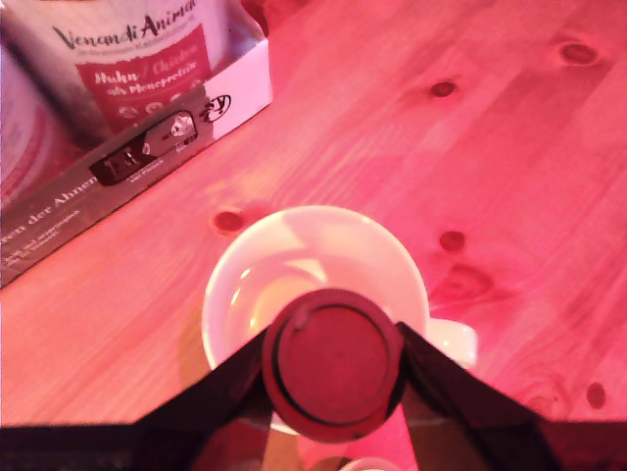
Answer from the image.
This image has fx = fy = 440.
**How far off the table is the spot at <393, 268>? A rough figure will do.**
0.07m

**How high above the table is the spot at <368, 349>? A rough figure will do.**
0.13m

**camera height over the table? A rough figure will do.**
0.24m

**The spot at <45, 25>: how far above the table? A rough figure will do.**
0.11m

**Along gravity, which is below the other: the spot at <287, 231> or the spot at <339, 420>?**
the spot at <287, 231>

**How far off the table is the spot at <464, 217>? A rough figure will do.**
0.00m

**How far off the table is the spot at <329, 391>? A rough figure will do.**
0.13m

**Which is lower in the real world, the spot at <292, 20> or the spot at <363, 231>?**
the spot at <292, 20>

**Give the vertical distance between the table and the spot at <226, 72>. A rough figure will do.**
0.05m

